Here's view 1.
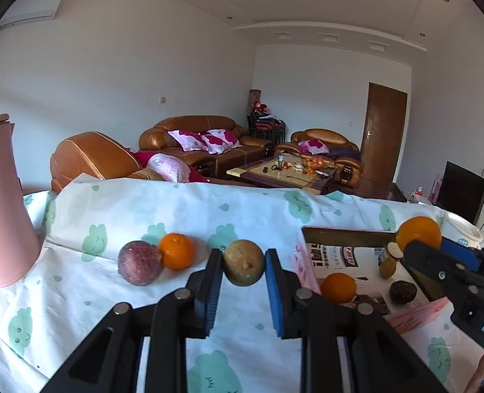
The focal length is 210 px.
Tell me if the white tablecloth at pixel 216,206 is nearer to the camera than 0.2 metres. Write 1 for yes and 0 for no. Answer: 0
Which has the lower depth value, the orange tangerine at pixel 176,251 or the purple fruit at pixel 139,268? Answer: the purple fruit
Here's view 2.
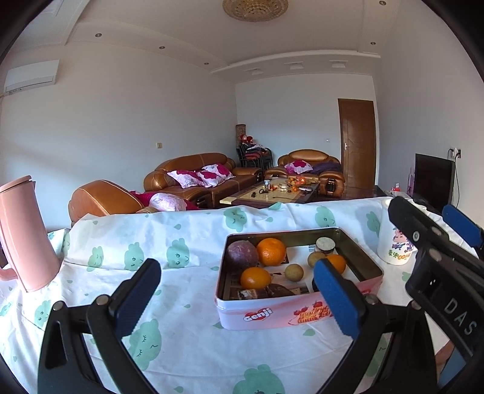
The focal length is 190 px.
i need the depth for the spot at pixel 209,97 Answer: around 3.56 metres
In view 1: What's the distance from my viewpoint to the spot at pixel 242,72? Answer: around 3.86 metres
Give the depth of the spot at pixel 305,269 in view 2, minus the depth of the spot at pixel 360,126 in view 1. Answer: -3.31 metres
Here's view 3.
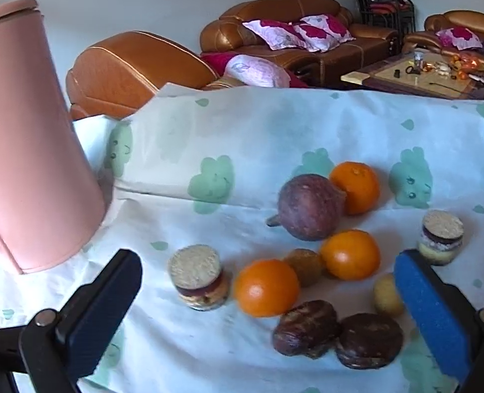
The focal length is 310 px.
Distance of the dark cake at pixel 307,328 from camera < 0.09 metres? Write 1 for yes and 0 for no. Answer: 0
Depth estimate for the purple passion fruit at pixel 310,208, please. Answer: around 0.20 metres
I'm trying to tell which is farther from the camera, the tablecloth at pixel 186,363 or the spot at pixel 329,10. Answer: the spot at pixel 329,10
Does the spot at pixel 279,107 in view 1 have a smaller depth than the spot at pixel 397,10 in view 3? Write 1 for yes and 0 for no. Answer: 0
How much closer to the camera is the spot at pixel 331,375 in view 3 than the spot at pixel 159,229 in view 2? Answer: 0.19 metres
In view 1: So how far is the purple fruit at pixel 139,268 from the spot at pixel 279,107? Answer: around 4.65 metres
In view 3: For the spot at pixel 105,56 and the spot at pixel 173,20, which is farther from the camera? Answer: the spot at pixel 173,20
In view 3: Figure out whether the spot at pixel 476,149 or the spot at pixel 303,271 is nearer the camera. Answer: the spot at pixel 303,271
